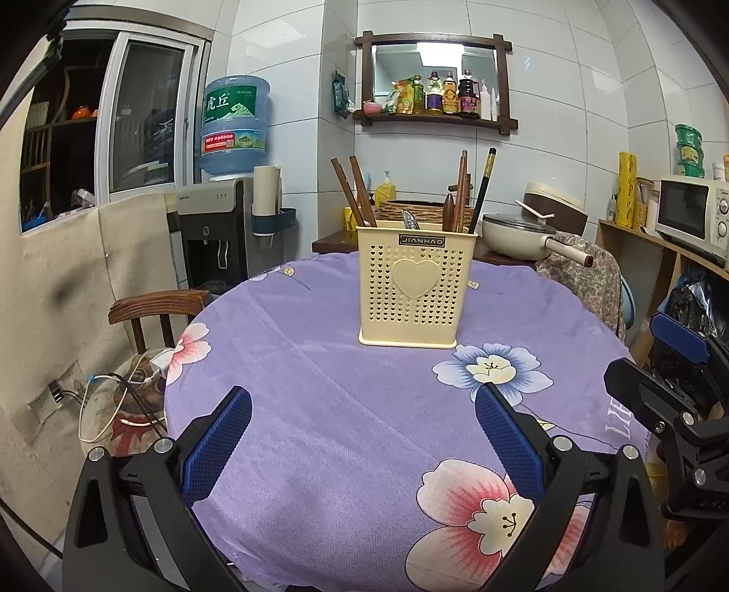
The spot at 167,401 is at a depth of 243 mm.
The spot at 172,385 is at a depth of 268 mm.
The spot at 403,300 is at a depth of 342 mm.
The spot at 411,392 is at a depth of 285 mm.
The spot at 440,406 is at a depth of 263 mm.
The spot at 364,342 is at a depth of 372 mm.
